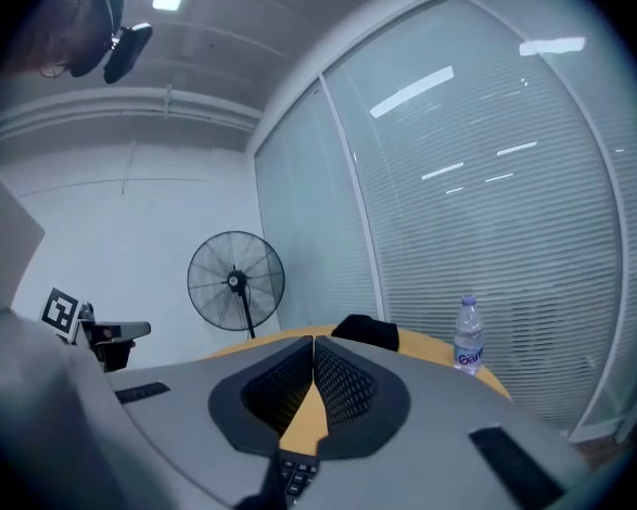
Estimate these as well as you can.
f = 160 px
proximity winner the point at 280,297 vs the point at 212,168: point at 280,297
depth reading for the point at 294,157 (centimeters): 107
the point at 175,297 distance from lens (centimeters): 106
